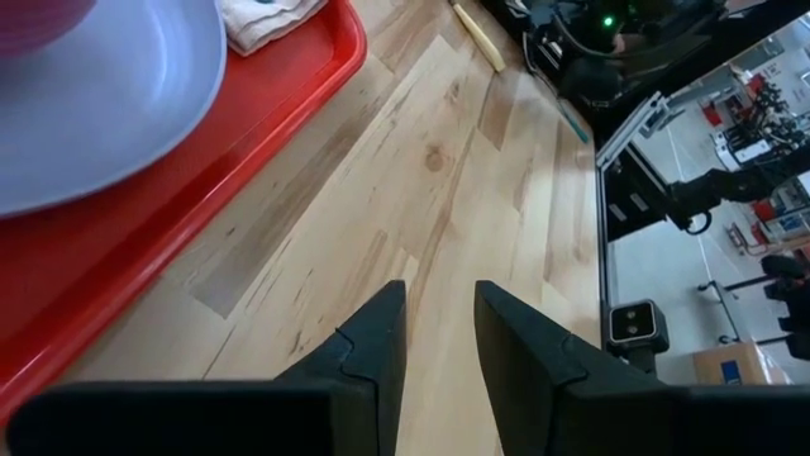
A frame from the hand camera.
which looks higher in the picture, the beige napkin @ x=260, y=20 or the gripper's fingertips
The beige napkin @ x=260, y=20
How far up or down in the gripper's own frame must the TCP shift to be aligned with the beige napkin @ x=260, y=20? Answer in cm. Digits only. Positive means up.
9.6
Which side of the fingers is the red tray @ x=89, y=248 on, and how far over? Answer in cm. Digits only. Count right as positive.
-14.8
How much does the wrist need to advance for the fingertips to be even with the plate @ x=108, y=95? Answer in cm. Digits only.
11.7
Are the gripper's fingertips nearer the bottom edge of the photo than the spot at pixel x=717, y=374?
Nope
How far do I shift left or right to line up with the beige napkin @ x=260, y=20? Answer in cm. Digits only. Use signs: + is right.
-11.4
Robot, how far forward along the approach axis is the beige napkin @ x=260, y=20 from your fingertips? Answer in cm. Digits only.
21.9
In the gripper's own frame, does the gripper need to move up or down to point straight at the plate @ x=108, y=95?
up
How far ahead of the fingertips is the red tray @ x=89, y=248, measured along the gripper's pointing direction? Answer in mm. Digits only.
66
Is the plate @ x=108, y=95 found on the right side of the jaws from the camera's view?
Nope
